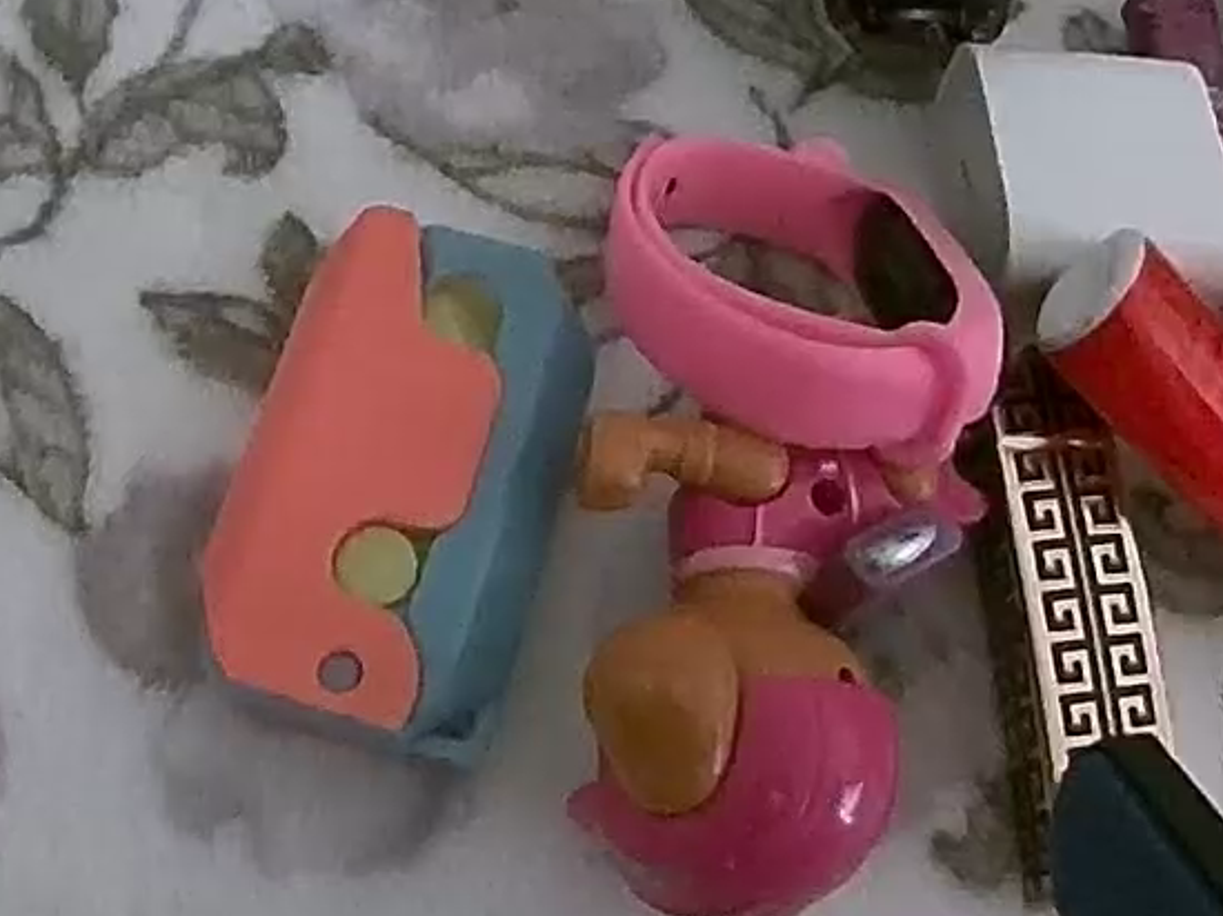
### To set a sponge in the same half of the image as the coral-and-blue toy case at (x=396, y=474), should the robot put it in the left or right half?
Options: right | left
left

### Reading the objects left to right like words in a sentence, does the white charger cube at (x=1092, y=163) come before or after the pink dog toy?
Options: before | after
after

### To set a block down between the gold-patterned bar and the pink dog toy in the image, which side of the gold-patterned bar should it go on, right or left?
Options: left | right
left

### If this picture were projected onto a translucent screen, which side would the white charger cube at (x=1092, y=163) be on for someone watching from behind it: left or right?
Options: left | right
left

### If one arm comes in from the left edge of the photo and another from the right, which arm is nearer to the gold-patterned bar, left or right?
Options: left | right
right

